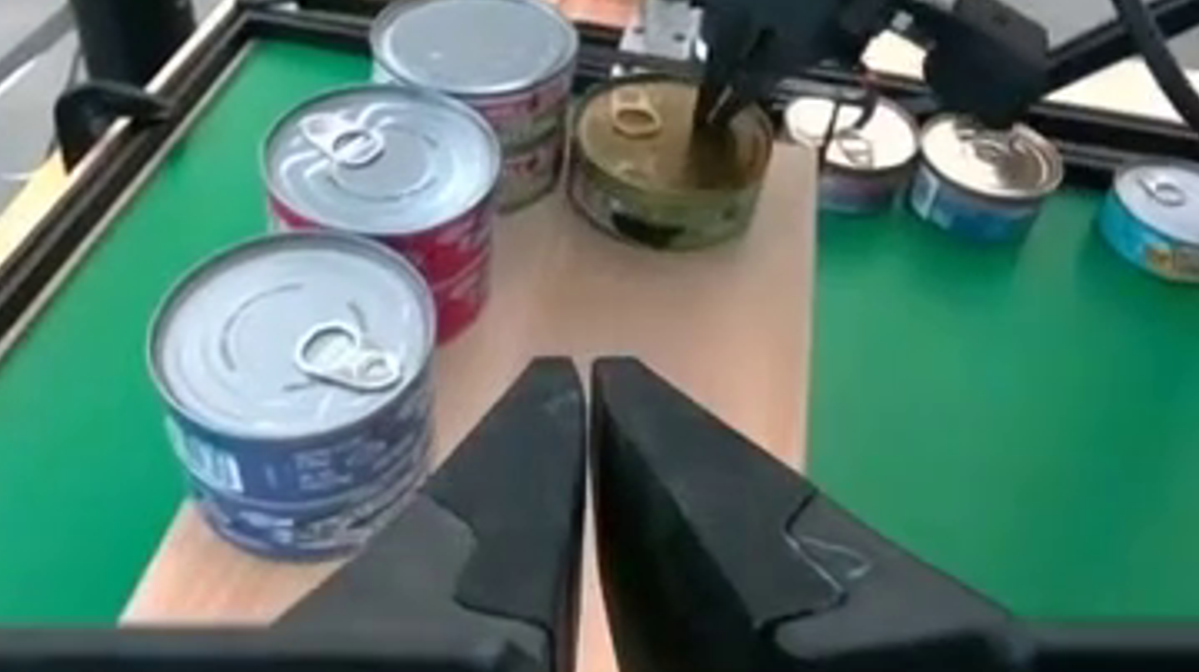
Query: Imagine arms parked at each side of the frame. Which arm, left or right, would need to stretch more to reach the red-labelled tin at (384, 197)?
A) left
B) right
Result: B)
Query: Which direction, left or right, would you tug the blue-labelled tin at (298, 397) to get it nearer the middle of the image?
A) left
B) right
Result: B)
